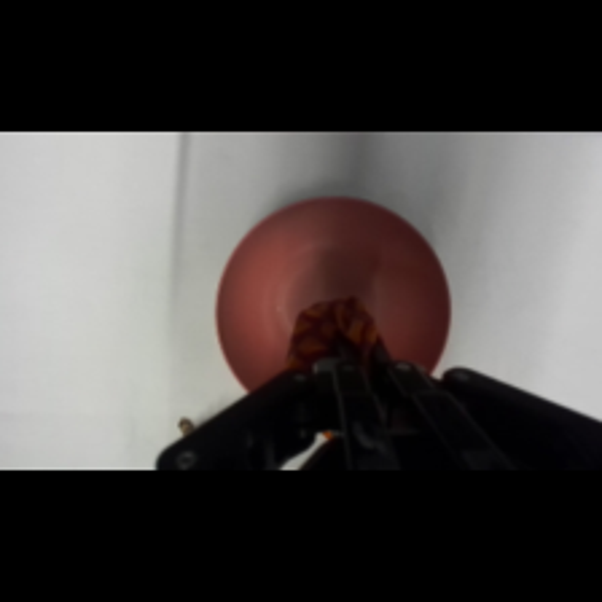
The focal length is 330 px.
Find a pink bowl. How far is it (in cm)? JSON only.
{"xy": [270, 288], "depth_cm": 28.9}
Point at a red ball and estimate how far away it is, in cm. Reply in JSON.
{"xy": [337, 245], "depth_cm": 28.0}
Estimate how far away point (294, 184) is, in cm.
28.6
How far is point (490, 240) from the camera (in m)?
0.286
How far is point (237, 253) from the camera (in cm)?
25.2
